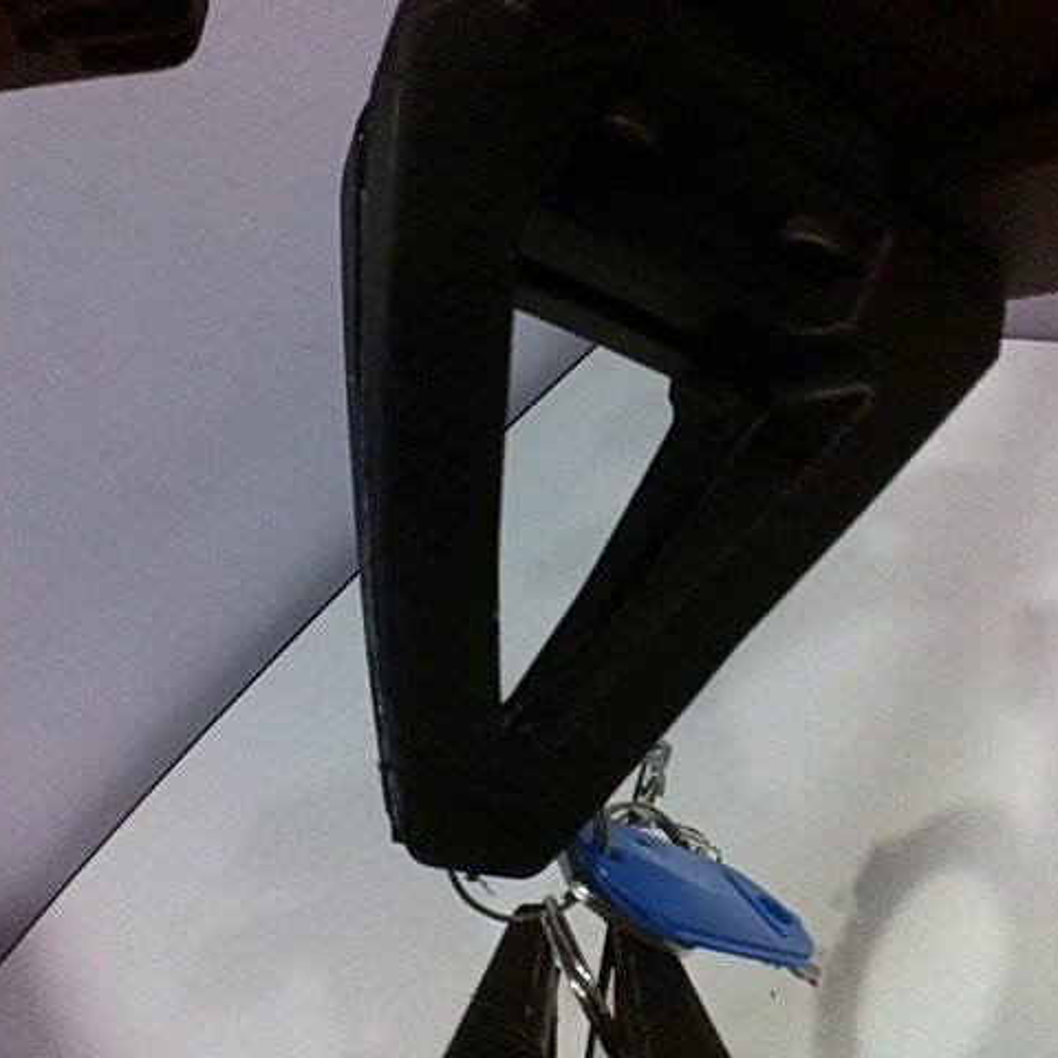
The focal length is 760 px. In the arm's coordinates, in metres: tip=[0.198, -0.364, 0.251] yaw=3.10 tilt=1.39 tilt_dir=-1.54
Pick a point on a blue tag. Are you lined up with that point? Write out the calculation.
Blue tag: pixel (679, 898)
Going straight down, the gripper lands at: (575, 932)
Gap right in the picture ≈ 0.015 m
Gap up in the picture ≈ 0.002 m
Picture right, in the arm's axes = (cos(yaw), sin(yaw)) = (cos(3.10), sin(3.10)) = (-0.999, 0.042)
Picture up, in the arm's axes = (-sin(yaw), cos(yaw)) = (-0.042, -0.999)
Move = gap right × picture right + gap up × picture up = 0.015 × (-0.999, 0.042) + 0.002 × (-0.042, -0.999) = (-0.015, -0.001) m
Goal = tip + move = (0.198, -0.364) + (-0.015, -0.001) = (0.183, -0.365) m
Length of the move = √((-0.015)² + (-0.001)²) = 0.015 m
Lined up (within 0.02 m)? 0.015 < 0.02, so yes
